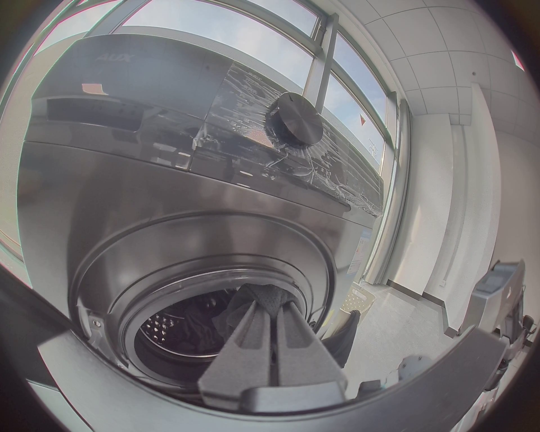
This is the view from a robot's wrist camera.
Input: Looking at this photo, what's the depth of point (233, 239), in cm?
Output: 14.5
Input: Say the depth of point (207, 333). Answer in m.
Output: 0.301
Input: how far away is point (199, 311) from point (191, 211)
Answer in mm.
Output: 382
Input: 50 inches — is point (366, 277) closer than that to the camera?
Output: No.
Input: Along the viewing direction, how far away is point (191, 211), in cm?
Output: 11.4
